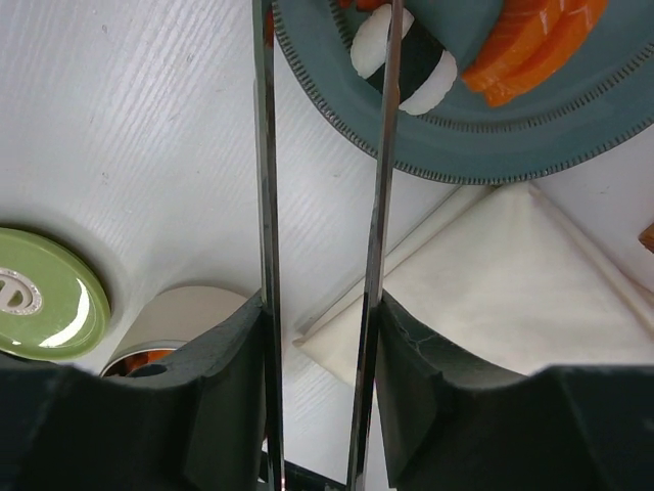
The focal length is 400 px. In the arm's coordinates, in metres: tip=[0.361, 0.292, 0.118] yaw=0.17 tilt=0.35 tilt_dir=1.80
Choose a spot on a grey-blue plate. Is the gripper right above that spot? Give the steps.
Grey-blue plate: pixel (596, 102)
Where the gripper would land: (326, 185)
Gap right in the image ≈ 0.134 m
Gap up in the image ≈ 0.053 m
Image right, in the arm's axes = (cos(yaw), sin(yaw)) = (cos(0.17), sin(0.17)) = (0.986, 0.169)
Image up, in the arm's axes = (-sin(yaw), cos(yaw)) = (-0.169, 0.986)
Move = gap right · image right + gap up · image up = 0.134 · (0.986, 0.169) + 0.053 · (-0.169, 0.986) = (0.123, 0.075) m
Target = tip + move = (0.361, 0.292) + (0.123, 0.075) = (0.484, 0.367) m
Distance to move = √(0.123² + 0.075²) = 0.144 m
Lined up (within 0.02 m)? 0.144 ≥ 0.02, so no
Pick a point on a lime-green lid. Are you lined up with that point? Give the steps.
Lime-green lid: pixel (53, 301)
Where the gripper would land: (326, 185)
Gap right in the image ≈ -0.192 m
Gap up in the image ≈ -0.087 m
Image right, in the arm's axes = (cos(yaw), sin(yaw)) = (cos(0.17), sin(0.17)) = (0.986, 0.169)
Image up, in the arm's axes = (-sin(yaw), cos(yaw)) = (-0.169, 0.986)
Move = gap right · image right + gap up · image up = -0.192 · (0.986, 0.169) + (-0.087) · (-0.169, 0.986) = (-0.175, -0.118) m
Target = tip + move = (0.361, 0.292) + (-0.175, -0.118) = (0.186, 0.174) m
Distance to move = √((-0.175)² + (-0.118)²) = 0.211 m
Lined up (within 0.02 m)? 0.211 ≥ 0.02, so no
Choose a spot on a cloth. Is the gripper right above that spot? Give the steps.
Cloth: pixel (498, 271)
Where the gripper would land: (326, 185)
Gap right in the image ≈ 0.108 m
Gap up in the image ≈ -0.049 m
Image right, in the arm's axes = (cos(yaw), sin(yaw)) = (cos(0.17), sin(0.17)) = (0.986, 0.169)
Image up, in the arm's axes = (-sin(yaw), cos(yaw)) = (-0.169, 0.986)
Move = gap right · image right + gap up · image up = 0.108 · (0.986, 0.169) + (-0.049) · (-0.169, 0.986) = (0.115, -0.030) m
Target = tip + move = (0.361, 0.292) + (0.115, -0.030) = (0.476, 0.262) m
Distance to move = √(0.115² + (-0.030)²) = 0.119 m
Lined up (within 0.02 m)? 0.119 ≥ 0.02, so no
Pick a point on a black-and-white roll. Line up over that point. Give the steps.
Black-and-white roll: pixel (427, 71)
Where the gripper would land: (326, 185)
Gap right in the image ≈ 0.043 m
Gap up in the image ≈ 0.069 m
Image right, in the arm's axes = (cos(yaw), sin(yaw)) = (cos(0.17), sin(0.17)) = (0.986, 0.169)
Image up, in the arm's axes = (-sin(yaw), cos(yaw)) = (-0.169, 0.986)
Move = gap right · image right + gap up · image up = 0.043 · (0.986, 0.169) + 0.069 · (-0.169, 0.986) = (0.031, 0.075) m
Target = tip + move = (0.361, 0.292) + (0.031, 0.075) = (0.392, 0.367) m
Distance to move = √(0.031² + 0.075²) = 0.081 m
Lined up to begin with (within 0.02 m)? 0.081 ≥ 0.02, so no
